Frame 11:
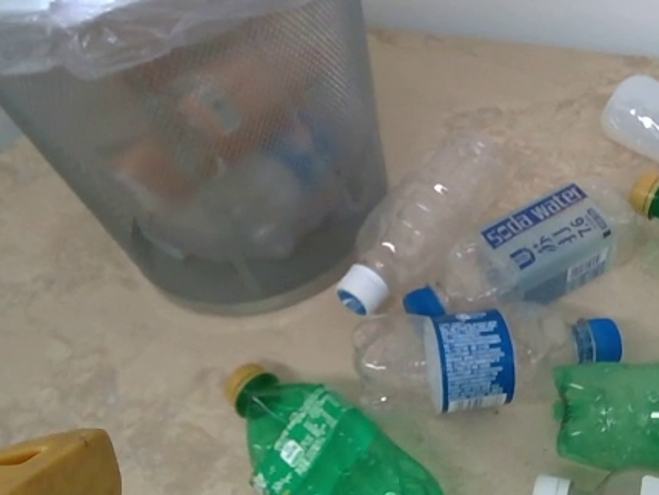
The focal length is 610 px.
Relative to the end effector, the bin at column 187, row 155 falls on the left.
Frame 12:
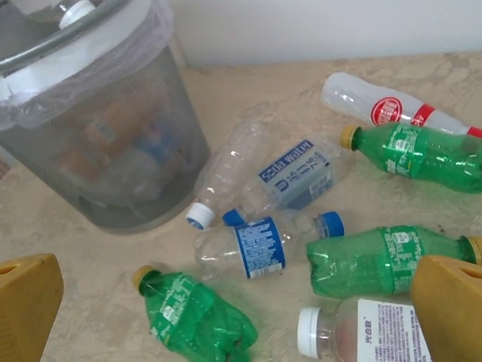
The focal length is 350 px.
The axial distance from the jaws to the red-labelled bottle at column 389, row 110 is 35.4 centimetres.
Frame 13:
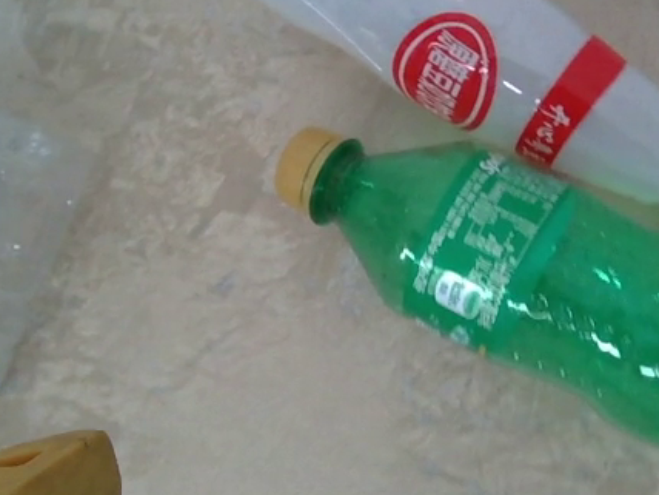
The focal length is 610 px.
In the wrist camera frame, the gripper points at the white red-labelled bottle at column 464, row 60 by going up.
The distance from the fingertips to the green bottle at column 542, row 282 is 8.3 centimetres.
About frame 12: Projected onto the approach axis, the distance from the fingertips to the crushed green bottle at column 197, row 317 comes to 16.0 centimetres.
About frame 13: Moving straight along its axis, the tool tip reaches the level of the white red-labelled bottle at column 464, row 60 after 13.0 centimetres.
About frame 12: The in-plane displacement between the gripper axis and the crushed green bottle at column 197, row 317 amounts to 3.8 centimetres to the left and 23.0 centimetres down.
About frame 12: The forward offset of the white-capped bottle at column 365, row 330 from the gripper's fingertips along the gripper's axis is 12.1 centimetres.
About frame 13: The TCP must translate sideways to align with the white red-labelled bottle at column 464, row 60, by 1.4 centimetres to the right.
